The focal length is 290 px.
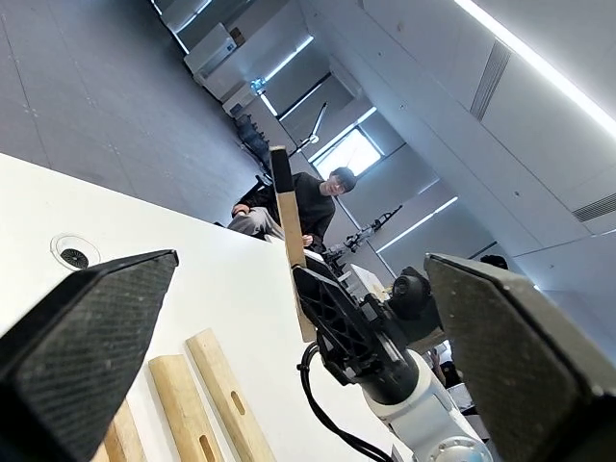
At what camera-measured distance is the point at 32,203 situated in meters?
0.334

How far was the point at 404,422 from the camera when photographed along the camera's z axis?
0.845ft

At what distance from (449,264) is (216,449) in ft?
1.127

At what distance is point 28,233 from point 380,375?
0.383 meters

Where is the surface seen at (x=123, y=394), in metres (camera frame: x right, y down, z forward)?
(-0.042, 0.034, 0.067)

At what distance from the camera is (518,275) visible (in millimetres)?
66

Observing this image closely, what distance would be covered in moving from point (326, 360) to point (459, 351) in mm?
168

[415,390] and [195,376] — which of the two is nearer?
[415,390]

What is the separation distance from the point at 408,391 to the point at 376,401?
3.1 centimetres

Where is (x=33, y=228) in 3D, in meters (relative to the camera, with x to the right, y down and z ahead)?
(-0.299, -0.019, 0.317)

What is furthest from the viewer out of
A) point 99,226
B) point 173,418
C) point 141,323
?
point 99,226

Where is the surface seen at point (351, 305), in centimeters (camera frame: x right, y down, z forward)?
(3.3, 4.4, 21.5)

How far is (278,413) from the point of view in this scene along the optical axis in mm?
478

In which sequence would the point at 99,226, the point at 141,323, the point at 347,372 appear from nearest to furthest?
the point at 141,323, the point at 347,372, the point at 99,226

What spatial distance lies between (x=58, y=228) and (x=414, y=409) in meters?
0.428

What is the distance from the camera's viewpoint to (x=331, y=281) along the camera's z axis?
0.221 metres

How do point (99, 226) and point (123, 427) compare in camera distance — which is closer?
point (123, 427)

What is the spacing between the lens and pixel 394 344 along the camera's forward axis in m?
0.232

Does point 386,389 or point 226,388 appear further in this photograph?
point 226,388

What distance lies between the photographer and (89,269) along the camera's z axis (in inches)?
2.52

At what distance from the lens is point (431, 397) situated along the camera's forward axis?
0.834 ft

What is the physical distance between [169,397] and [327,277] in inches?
9.16

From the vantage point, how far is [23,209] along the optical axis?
32.0 centimetres
